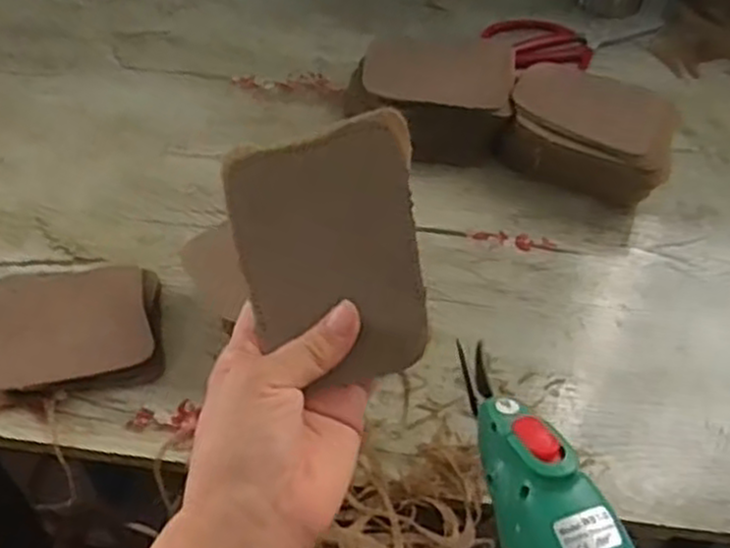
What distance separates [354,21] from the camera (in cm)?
80.8

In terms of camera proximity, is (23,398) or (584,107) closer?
(23,398)

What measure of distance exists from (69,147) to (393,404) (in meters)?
0.357

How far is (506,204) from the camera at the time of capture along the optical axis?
0.647 metres

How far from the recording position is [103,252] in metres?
0.584

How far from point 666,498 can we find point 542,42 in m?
0.463

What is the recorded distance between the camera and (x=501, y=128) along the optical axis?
2.145ft

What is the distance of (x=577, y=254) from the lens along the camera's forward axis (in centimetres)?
61.7

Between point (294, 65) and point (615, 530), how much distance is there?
0.550 m

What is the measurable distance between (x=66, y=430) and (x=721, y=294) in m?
0.481

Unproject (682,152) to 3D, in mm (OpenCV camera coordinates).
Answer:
(284, -108, 705)

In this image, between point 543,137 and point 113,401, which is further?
point 543,137

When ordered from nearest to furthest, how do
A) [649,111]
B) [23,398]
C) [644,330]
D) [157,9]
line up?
[23,398], [644,330], [649,111], [157,9]

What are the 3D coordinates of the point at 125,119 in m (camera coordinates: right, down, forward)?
(-0.211, -0.136, 0.681)

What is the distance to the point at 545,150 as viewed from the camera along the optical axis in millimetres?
633

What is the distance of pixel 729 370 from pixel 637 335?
66mm

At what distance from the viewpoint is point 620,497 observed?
493 millimetres

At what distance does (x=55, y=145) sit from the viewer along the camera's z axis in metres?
0.653

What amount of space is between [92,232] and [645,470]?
0.429 meters

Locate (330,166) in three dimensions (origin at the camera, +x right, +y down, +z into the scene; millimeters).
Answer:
(-16, -49, 358)

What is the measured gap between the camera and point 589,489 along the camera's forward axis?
0.313m

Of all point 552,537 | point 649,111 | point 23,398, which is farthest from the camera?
point 649,111
